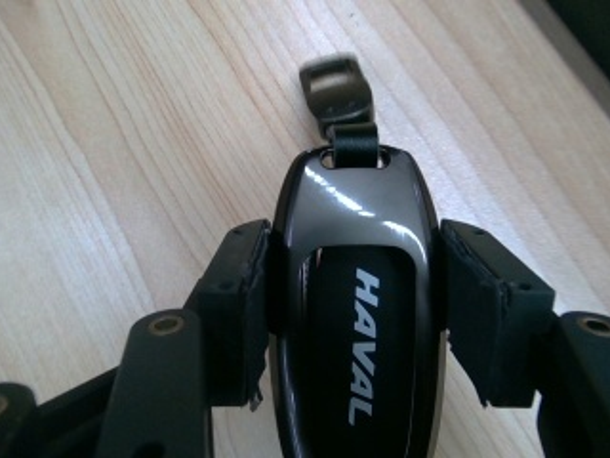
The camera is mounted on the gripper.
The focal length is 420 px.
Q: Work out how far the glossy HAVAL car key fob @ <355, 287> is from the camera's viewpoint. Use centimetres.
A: 8.0 centimetres or so.
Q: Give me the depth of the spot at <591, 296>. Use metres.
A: The depth is 0.134 metres.
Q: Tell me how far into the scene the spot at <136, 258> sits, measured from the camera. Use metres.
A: That's 0.155 metres.
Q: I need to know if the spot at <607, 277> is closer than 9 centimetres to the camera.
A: No.
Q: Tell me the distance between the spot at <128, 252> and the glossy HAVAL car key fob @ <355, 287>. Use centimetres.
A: Straight line: 10.7 centimetres.
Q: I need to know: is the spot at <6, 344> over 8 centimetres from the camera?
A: Yes.
